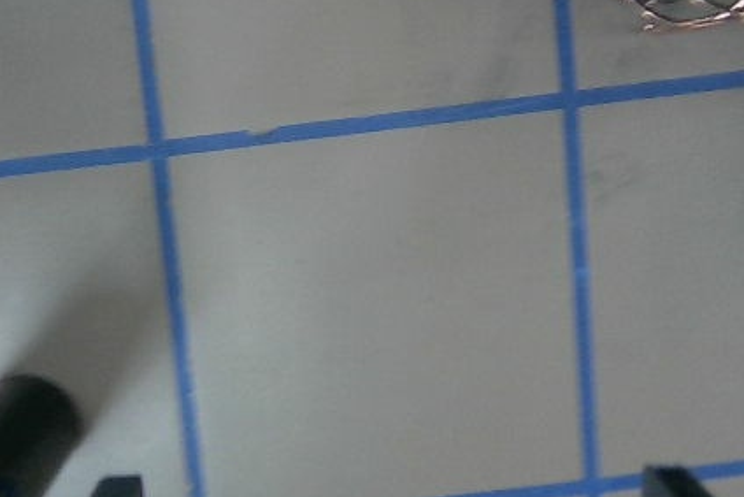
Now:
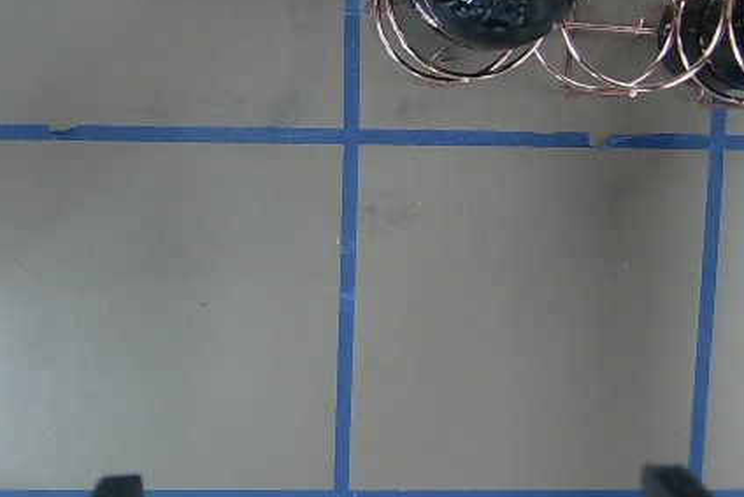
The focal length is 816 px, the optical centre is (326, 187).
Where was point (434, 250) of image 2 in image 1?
[669, 211]
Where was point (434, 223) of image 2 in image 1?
[666, 182]
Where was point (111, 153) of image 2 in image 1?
[316, 152]
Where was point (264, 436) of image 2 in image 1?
[508, 430]
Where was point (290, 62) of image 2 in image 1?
[495, 29]
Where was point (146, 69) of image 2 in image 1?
[343, 57]
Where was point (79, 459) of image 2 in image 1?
[317, 477]
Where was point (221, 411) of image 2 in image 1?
[461, 410]
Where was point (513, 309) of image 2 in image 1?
out of view
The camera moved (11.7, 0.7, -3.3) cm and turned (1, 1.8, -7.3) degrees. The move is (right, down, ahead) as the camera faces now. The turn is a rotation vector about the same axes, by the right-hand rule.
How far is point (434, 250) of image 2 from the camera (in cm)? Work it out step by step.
Match in image 1: (669, 211)
Lens distortion: small
With the camera's turn undone = (669, 211) rotated by (-1, -1.8, 7.3) degrees = (633, 266)
Shift in x = 633 - 434 = 199 px
Pixels from centre = 633 - 326 = 307 px
Depth = (focal length × move right - pixels from centre × move ahead) / shift = (816 × 11.7 - 307 × (-3.3)) / 199 = (9547.2 - (-1013.1)) / 199 = 10560.3 / 199 = 53.1 cm
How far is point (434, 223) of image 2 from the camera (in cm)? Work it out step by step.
Match in image 1: (666, 182)
Lens distortion: small
With the camera's turn undone = (666, 182) rotated by (-1, -1.8, 7.3) degrees = (634, 237)
Shift in x = 634 - 434 = 200 px
Pixels from centre = 634 - 326 = 308 px
Depth = (focal length × move right - pixels from centre × move ahead) / shift = (816 × 11.7 - 308 × (-3.3)) / 200 = (9547.2 - (-1016.4)) / 200 = 10563.6 / 200 = 52.8 cm
